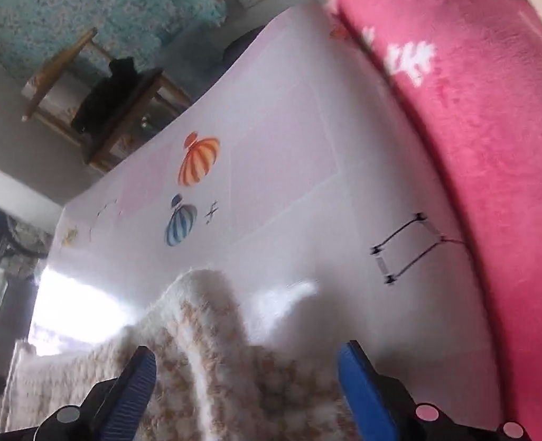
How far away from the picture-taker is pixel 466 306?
0.109m

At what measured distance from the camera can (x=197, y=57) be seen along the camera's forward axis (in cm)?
142.7

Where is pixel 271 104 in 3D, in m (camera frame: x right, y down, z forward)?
(0.001, -0.093, 0.251)

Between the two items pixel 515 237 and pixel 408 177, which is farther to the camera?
pixel 408 177

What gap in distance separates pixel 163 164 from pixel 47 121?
3.400ft

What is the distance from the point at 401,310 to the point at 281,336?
0.061 m

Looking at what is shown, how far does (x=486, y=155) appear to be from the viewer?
0.122 m

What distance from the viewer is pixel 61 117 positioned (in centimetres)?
132.4

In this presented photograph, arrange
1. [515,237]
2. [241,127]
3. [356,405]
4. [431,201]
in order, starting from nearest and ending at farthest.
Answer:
[356,405], [515,237], [431,201], [241,127]

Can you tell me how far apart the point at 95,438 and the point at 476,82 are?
0.202m

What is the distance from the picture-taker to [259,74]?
28.8 centimetres

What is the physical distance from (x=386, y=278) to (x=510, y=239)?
57 millimetres

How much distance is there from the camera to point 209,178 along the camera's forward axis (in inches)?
11.20

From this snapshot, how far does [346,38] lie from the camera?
0.236 m

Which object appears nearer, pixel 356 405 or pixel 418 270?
pixel 356 405

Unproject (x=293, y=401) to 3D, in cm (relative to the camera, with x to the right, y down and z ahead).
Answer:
(1.0, 6.7, 10.7)

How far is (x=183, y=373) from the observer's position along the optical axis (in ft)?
0.417
